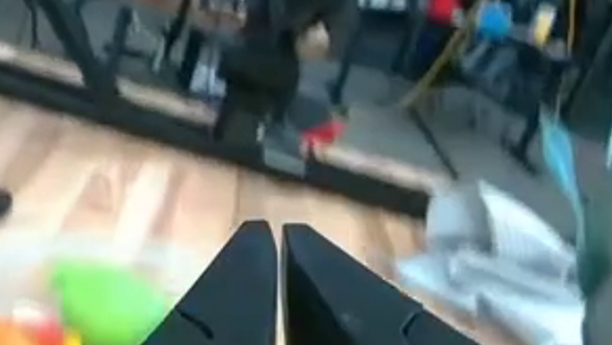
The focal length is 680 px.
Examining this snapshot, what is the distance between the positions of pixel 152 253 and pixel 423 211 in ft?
1.372

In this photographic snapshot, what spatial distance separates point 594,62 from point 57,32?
421.7 cm

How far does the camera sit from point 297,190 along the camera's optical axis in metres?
0.766

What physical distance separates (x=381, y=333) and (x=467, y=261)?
2.093ft

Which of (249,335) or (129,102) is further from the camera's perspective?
(129,102)

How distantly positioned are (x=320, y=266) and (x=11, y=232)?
464 mm

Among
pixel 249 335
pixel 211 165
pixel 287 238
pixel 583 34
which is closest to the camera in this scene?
pixel 249 335

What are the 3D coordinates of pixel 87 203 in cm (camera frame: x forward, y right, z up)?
(57.8, -19.0, -2.7)

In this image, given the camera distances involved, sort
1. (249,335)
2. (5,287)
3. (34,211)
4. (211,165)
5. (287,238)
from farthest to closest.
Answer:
(211,165) > (34,211) > (5,287) > (287,238) > (249,335)

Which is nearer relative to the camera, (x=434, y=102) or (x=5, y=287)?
(x=5, y=287)

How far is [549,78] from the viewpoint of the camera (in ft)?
14.298

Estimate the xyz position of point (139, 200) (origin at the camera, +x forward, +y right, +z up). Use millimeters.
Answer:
(615, -152, -26)

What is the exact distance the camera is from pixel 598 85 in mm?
4421

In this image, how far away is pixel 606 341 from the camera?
0.413 metres

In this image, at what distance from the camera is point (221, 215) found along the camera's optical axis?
0.648m

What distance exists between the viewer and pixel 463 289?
65.9 cm

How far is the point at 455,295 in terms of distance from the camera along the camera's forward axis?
65.0 cm

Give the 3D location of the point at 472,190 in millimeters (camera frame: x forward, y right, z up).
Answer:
(731, 169, -18)

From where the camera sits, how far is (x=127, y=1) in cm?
173.0

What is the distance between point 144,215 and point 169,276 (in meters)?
0.145

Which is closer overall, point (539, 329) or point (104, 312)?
point (104, 312)

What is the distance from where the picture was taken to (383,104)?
4493 mm

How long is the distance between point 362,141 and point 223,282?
134.91 inches
